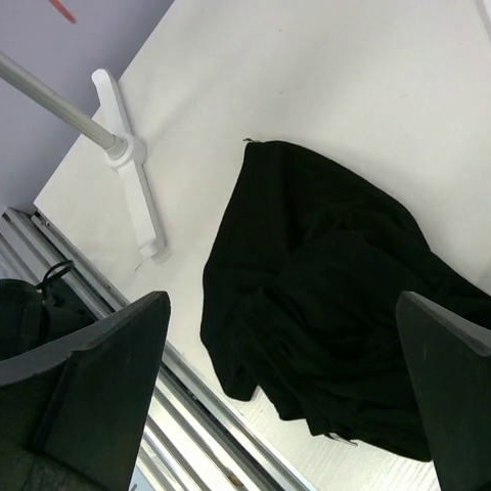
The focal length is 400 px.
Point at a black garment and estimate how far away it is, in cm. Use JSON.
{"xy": [315, 256], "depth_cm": 36.9}
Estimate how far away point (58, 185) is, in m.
0.661
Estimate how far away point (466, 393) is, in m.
0.094
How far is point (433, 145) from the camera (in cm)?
42.7
